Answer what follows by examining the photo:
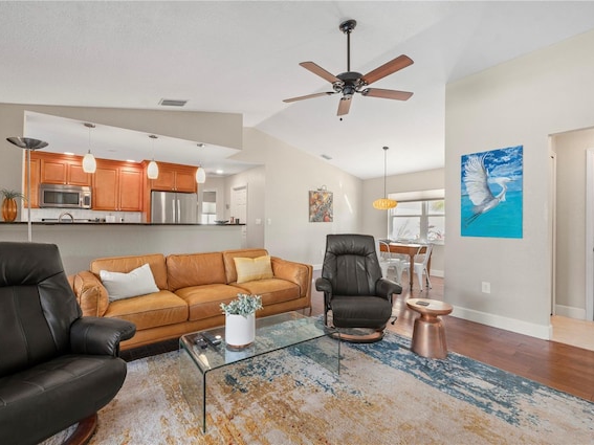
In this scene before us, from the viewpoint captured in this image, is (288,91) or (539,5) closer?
(539,5)

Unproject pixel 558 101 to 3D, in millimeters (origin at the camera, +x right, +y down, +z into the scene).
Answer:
(2582, -1198, 2924)

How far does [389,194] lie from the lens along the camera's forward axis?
768cm

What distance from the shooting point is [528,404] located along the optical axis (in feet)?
6.23

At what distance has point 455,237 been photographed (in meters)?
3.69

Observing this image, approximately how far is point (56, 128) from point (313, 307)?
415cm

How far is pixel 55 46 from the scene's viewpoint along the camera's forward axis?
2336 mm

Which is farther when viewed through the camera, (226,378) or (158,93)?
(158,93)

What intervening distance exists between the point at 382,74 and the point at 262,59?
1.30 meters

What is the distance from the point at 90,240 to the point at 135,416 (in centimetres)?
254

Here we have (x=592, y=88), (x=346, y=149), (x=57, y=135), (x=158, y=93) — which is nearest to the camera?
(x=592, y=88)

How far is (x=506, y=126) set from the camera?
10.8 ft

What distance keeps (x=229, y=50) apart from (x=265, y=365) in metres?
2.79

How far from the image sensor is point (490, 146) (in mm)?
3411

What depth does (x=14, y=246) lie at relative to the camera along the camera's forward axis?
1.79 meters

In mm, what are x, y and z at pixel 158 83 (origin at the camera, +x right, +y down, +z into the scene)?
(-1482, -1495, 3190)

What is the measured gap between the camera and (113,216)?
611 centimetres

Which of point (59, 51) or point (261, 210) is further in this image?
point (261, 210)

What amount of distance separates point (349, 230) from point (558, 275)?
4.74m

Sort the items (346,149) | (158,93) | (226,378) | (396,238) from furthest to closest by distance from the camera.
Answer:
(396,238), (346,149), (158,93), (226,378)

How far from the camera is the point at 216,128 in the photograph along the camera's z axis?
4.59 metres

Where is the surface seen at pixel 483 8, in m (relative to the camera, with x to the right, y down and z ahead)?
(1.59, -1.82, 2.53)

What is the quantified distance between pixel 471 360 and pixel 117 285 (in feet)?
10.3
